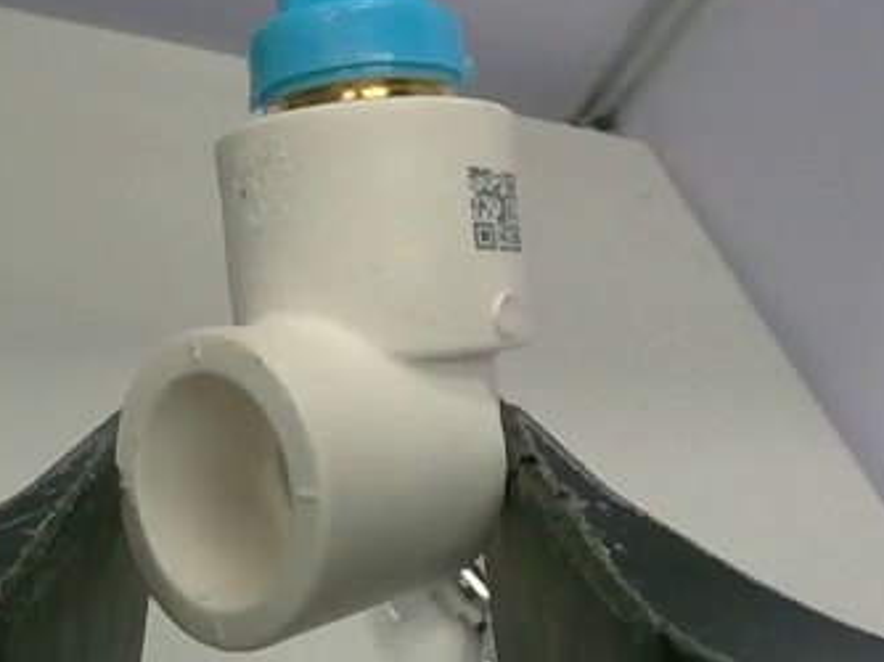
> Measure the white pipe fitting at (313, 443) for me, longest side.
Roughly 60 millimeters.
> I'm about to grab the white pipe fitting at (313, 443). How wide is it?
Roughly 40 millimeters.
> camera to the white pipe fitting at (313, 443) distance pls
Roughly 107 millimeters.
